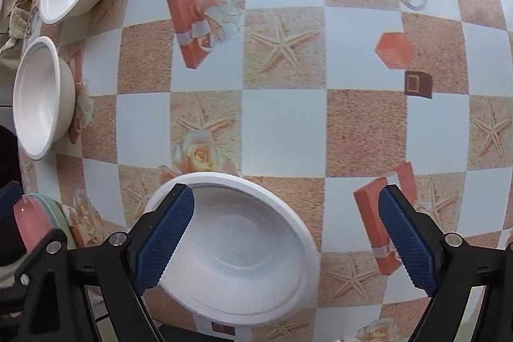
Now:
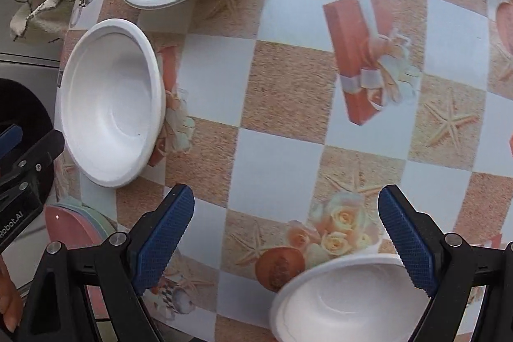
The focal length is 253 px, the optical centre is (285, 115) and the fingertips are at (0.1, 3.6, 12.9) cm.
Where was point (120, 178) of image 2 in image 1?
[42, 151]
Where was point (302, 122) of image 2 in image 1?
[153, 78]
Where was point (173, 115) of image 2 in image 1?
[81, 99]
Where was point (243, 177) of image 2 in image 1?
[123, 134]
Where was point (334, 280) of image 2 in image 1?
[203, 225]
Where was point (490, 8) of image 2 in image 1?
out of view
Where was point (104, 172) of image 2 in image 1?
[35, 150]
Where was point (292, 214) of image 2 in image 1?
[159, 160]
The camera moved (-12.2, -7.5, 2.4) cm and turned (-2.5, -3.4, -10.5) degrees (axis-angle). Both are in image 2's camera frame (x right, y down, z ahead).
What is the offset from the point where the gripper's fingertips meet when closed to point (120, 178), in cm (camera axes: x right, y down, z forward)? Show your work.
Match in image 1: (42, 151)
Lens distortion: too large to triangulate
Depth by eye ≈ 19.1 cm
Right of the camera ≈ -15.2 cm
Down from the camera ≈ 5.8 cm
From the fingertips = (right, down, depth) - fingertips = (-15.2, 5.8, 19.1) - (0.1, 3.6, 12.9) = (-15.3, 2.2, 6.2) cm
Between the fingers? no
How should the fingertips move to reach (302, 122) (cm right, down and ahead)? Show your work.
Match in image 1: (153, 78)
Lens distortion: too large to triangulate
Depth by eye ≈ 20.7 cm
Right of the camera = (x - centre x) · depth / focal length = (302 - 285) · 20.7 / 253 = 1.4 cm
Down from the camera = (y - centre y) · depth / focal length = (122 - 115) · 20.7 / 253 = 0.6 cm
From the fingertips = (right, down, depth) - fingertips = (1.4, 0.6, 20.7) - (0.1, 3.6, 12.9) = (1.3, -3.0, 7.8) cm
Between the fingers? no
